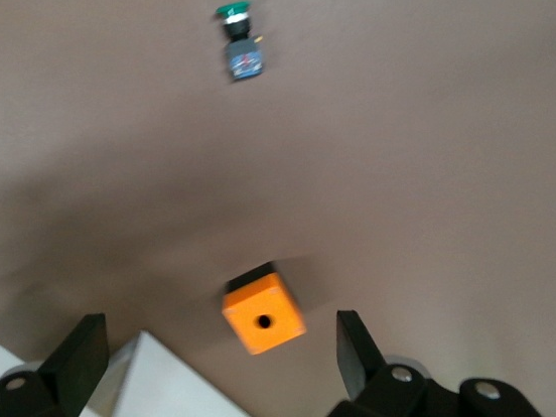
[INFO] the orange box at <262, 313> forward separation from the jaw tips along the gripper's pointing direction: 0.30m
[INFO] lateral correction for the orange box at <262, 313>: Right
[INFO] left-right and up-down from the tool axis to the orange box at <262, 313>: Right 0.03m and down 0.15m
